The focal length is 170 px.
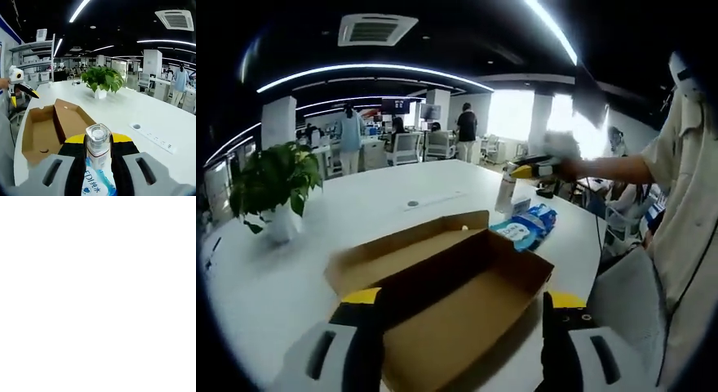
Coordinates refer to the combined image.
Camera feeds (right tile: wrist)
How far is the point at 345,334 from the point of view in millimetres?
176

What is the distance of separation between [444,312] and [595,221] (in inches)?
30.48

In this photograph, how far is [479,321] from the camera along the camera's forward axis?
248 millimetres

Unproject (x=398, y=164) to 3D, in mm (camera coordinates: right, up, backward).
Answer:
(-1031, 749, -2467)

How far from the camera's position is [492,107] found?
458.9 centimetres

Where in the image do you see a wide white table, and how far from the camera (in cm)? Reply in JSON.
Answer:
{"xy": [318, 237], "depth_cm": 36.3}

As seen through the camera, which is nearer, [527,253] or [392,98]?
[527,253]

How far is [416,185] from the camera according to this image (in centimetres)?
76.5

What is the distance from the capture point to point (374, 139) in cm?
256.7

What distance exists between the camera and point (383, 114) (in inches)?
95.55

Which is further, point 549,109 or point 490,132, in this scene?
point 490,132

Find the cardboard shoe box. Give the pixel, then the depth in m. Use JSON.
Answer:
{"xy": [465, 302], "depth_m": 0.280}

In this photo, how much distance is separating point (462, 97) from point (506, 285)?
6.356 meters

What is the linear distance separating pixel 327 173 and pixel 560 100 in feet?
17.427

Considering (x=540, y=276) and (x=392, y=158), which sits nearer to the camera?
(x=540, y=276)

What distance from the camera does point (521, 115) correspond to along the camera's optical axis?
13.462 feet

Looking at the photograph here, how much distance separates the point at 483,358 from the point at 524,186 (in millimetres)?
886

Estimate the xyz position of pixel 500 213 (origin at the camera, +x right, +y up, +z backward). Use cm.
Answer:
(12.6, -0.3, -59.8)

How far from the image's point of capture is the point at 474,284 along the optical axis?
319 mm
